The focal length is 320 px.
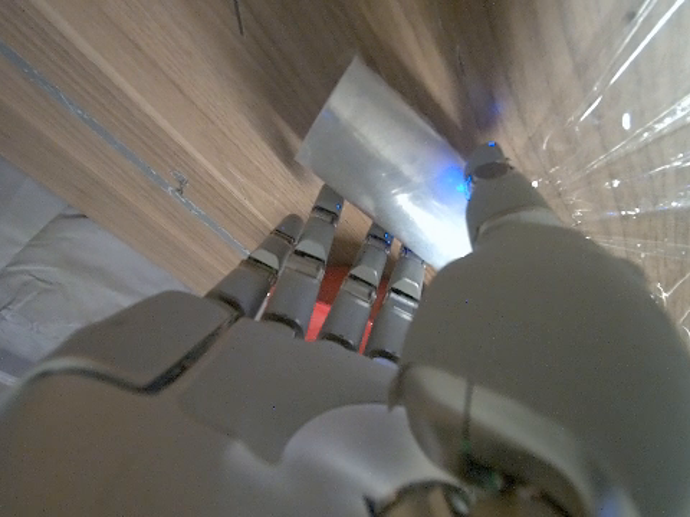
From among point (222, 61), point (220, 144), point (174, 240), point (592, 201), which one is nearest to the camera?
point (592, 201)

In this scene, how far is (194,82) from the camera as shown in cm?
18.2

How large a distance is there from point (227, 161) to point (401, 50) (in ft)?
0.481

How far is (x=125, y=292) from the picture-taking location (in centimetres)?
48.2

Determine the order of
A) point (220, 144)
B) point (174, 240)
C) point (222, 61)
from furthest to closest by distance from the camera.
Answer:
point (174, 240) > point (220, 144) > point (222, 61)

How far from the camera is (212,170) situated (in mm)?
245

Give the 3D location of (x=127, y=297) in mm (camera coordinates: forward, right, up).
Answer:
(481, -325, -55)

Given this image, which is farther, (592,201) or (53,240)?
(53,240)

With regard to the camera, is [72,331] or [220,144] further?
[72,331]

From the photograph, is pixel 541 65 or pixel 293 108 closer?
pixel 541 65

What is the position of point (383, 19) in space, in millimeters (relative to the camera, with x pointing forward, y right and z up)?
(120, 14, 81)

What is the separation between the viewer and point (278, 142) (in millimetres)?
193

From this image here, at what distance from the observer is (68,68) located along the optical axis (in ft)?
0.714

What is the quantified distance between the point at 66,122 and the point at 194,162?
12.8 centimetres

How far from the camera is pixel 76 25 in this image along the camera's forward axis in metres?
0.185

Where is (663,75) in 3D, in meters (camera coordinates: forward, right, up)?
(0.098, 0.098, 0.052)

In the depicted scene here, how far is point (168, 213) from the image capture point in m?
0.338

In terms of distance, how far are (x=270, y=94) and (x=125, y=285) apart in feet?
1.459

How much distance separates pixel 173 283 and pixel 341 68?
49.6 cm

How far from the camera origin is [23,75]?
0.803 ft

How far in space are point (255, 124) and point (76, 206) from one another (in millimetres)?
397

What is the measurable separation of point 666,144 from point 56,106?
38.1 cm

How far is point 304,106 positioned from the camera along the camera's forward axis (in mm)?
165
